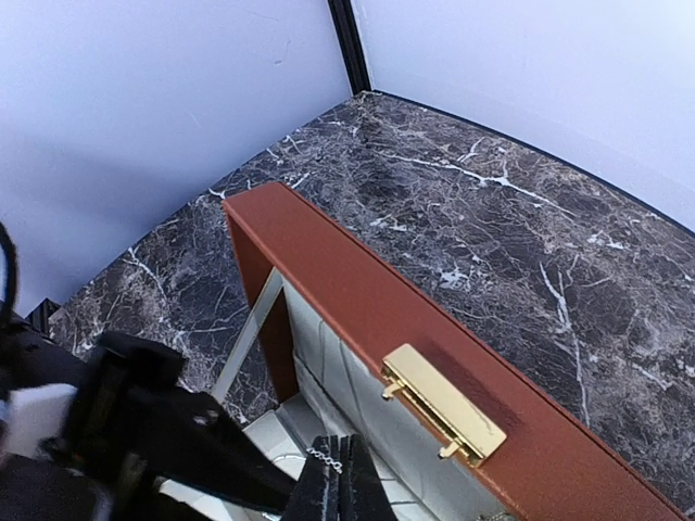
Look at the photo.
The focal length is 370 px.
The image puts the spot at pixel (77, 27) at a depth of 35.4cm.
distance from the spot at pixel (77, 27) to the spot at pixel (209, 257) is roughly 38.6cm
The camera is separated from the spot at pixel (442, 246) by 38.5cm.
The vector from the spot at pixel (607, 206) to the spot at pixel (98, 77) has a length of 69.6cm.
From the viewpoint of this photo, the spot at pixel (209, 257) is 46.5cm away.
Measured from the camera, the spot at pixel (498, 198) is 41.0cm away.
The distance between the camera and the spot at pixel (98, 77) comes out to 41.4cm.
